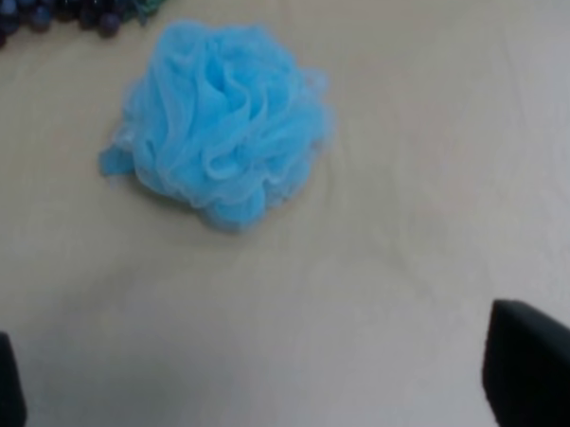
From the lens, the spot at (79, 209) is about 17.5 in away.
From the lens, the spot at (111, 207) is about 17.5 in away.
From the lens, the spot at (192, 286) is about 16.2 in away.
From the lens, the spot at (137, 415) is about 14.6 in away.
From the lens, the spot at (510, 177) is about 17.7 in away.
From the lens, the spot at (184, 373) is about 15.0 in away.
